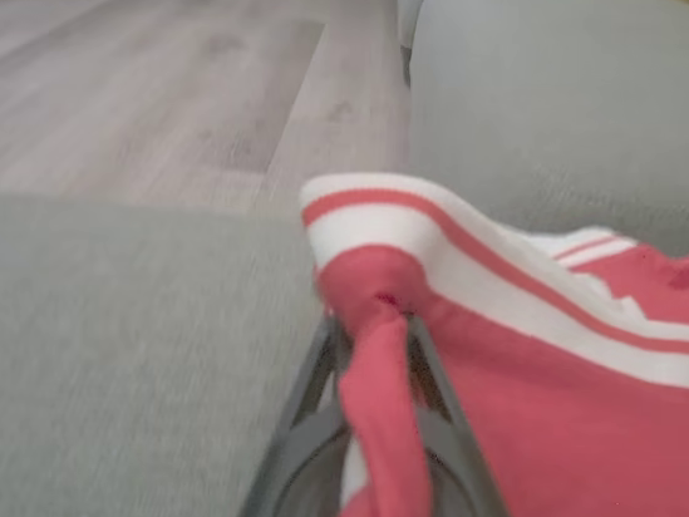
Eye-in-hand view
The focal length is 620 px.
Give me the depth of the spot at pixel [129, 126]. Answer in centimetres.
About 125.5 centimetres from the camera.
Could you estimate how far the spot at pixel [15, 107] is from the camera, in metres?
1.274 metres.
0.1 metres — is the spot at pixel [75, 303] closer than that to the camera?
no
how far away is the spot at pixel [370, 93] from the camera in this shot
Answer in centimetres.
157.5 centimetres, roughly.
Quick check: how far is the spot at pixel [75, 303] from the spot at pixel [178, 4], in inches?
Approximately 83.3 inches.
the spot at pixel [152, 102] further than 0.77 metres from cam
yes
